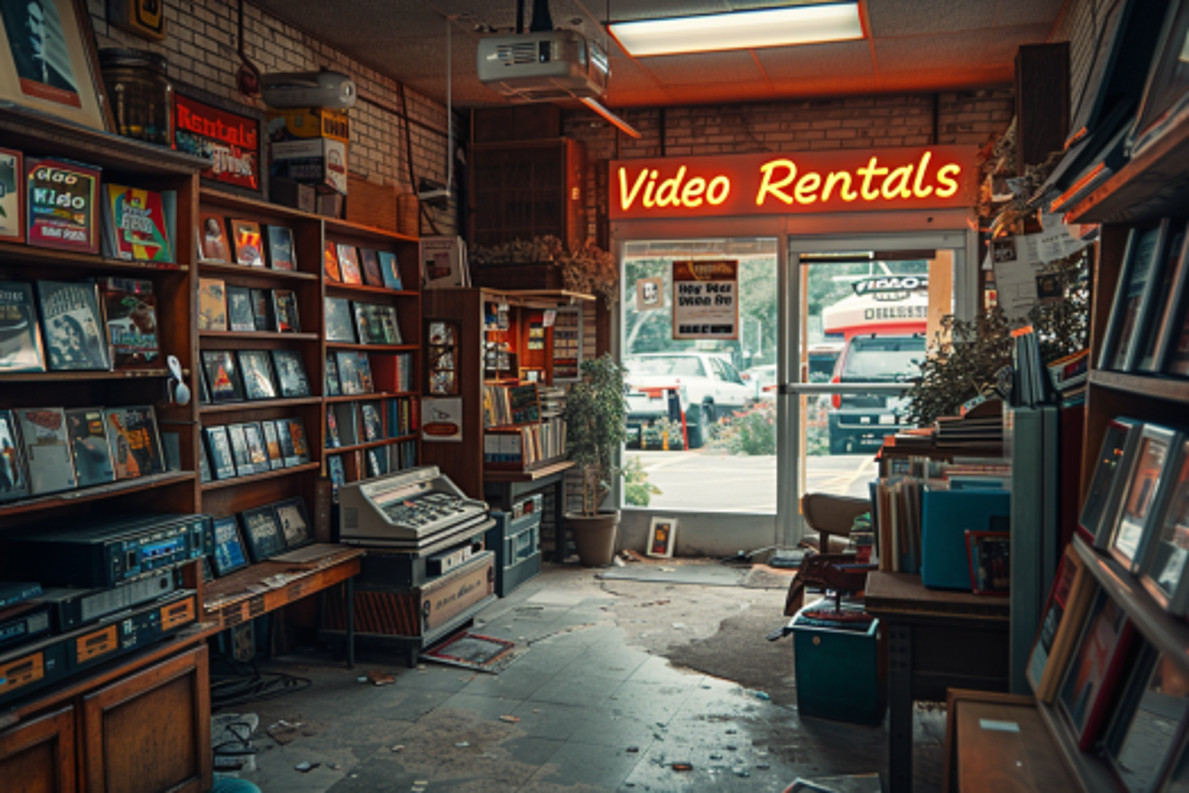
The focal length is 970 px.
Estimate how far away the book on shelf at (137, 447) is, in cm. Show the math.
Edges: (127, 406), (139, 476)
Actual size: about 25.0 cm
Size in the image = sqrt((139 - 127)^2 + (476 - 406)^2) = 71 px
Distance from the camera = focal length * actual size / size in the image = 970 * 25.0 / 71 = 341.5 cm
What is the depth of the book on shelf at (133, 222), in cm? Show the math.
Edges: (137, 187), (137, 260)
Actual size: about 25.7 cm
Size in the image = 260 - 187 = 73 px
Distance from the camera = focal length * actual size / size in the image = 970 * 25.7 / 73 = 341.5 cm
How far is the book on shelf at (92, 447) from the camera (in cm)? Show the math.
Edges: (82, 408), (96, 484)
Actual size: about 25.8 cm
Size in the image = sqrt((96 - 82)^2 + (484 - 408)^2) = 77 px
Distance from the camera = focal length * actual size / size in the image = 970 * 25.8 / 77 = 325.0 cm
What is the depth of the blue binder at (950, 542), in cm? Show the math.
Edges: (965, 489), (965, 589)
Actual size: about 31.3 cm
Size in the image = 589 - 489 = 100 px
Distance from the camera = focal length * actual size / size in the image = 970 * 31.3 / 100 = 303.6 cm
